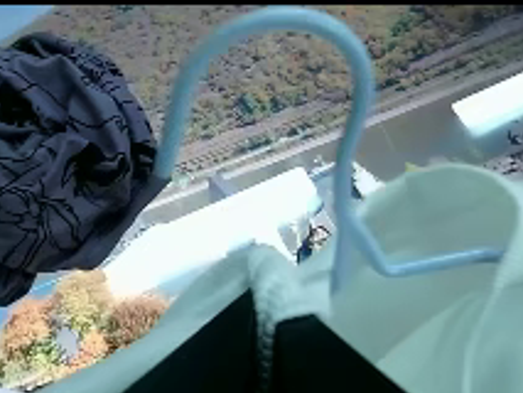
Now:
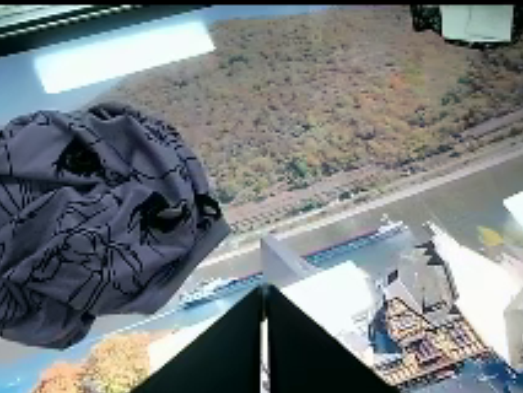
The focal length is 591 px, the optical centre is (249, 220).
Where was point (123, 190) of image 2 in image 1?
[57, 142]
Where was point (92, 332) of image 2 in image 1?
[33, 287]
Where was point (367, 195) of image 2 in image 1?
[314, 131]
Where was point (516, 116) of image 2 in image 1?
[463, 48]
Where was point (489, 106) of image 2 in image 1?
[438, 37]
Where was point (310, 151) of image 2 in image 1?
[259, 85]
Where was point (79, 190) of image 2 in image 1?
[11, 141]
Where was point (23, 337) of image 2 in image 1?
out of view
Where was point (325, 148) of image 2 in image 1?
[274, 82]
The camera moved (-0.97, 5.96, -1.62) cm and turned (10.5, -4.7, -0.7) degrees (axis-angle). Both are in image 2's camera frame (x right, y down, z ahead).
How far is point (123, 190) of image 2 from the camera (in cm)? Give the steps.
In image 1: (57, 142)
Lens distortion: small
Corrected for the turn = (57, 142) rotated by (-10.5, 4.7, 0.7) degrees = (111, 249)
Disparity in y = 249 - 190 = 59 px
Pixels from centre = 249 - 220 = 29 px
Depth = (focal length * move down - pixels from centre * move ahead) / disparity = (591 * 5.96 - 29 * (-1.62)) / 59 = (3522.36 - (-46.98)) / 59 = 3569.34 / 59 = 60.5 cm
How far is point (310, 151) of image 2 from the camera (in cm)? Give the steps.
In image 1: (259, 85)
Lens distortion: small
Corrected for the turn = (259, 85) rotated by (-10.5, 4.7, 0.7) degrees = (308, 196)
Disparity in y = 196 - 151 = 45 px
Pixels from centre = 196 - 220 = -24 px
Depth = (focal length * move down - pixels from centre * move ahead) / disparity = (591 * 5.96 - (-24) * (-1.62)) / 45 = (3522.36 - 38.88) / 45 = 3483.48 / 45 = 77.4 cm
